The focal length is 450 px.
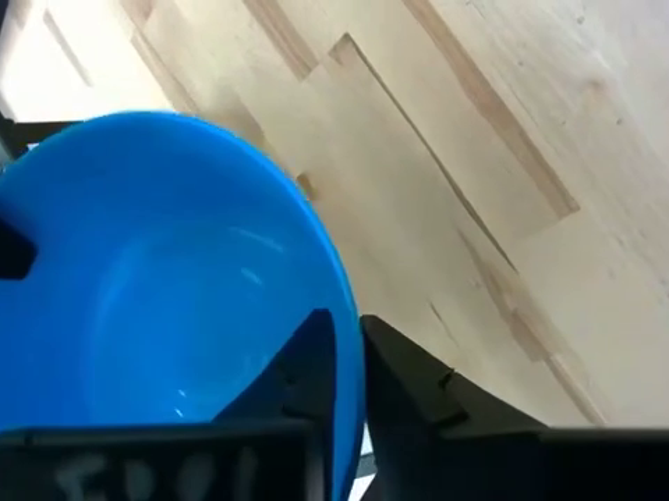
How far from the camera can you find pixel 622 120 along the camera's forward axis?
0.21 m

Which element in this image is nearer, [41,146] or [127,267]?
[41,146]

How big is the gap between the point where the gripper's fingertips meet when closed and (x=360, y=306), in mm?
203

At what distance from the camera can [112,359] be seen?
0.469 ft

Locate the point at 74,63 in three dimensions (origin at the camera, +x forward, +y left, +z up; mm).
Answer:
(390, 233, 168)

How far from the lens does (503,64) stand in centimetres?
22.7

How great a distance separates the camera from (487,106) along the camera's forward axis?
0.777 ft

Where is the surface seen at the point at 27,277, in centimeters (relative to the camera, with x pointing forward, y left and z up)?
(13.0, 9.3, -0.8)

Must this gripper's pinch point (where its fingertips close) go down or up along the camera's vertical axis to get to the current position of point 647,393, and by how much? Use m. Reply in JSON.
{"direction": "down", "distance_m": 0.053}

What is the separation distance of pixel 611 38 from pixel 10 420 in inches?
10.72

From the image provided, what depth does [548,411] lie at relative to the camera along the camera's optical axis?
10.45 inches

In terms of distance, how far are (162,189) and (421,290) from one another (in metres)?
0.19

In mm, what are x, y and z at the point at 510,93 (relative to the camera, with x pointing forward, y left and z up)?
(230, -88, 78)

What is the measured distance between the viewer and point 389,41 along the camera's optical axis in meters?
0.25

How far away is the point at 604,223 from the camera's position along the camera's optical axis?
0.739 feet

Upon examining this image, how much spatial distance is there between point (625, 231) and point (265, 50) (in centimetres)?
23.1

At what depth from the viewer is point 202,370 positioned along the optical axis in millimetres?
140

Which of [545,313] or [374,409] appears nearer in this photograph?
[374,409]

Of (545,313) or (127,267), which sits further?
(545,313)

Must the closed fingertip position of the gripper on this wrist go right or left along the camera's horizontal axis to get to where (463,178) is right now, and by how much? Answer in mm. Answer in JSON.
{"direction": "right", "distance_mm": 67}

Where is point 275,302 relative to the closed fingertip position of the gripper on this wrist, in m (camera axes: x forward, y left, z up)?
(0.025, 0.022, 0.004)

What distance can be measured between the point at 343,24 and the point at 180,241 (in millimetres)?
184

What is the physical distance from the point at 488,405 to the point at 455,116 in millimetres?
208

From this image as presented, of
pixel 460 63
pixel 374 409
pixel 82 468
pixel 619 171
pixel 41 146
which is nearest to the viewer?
pixel 82 468

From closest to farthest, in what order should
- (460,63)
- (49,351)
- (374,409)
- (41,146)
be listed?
(374,409) → (41,146) → (49,351) → (460,63)

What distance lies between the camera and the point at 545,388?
0.26 meters
